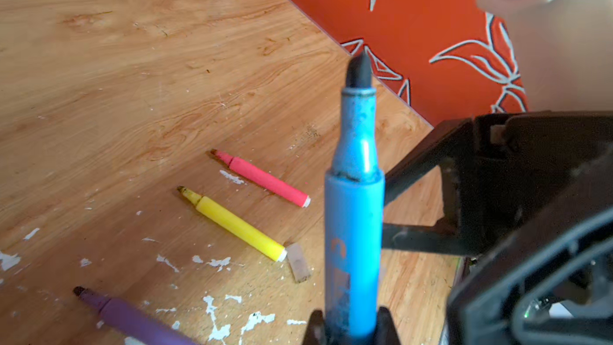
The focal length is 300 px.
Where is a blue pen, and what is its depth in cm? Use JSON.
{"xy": [352, 222], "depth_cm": 6.8}
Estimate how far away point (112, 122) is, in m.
0.306
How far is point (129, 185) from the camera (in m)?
0.279
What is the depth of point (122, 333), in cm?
22.1
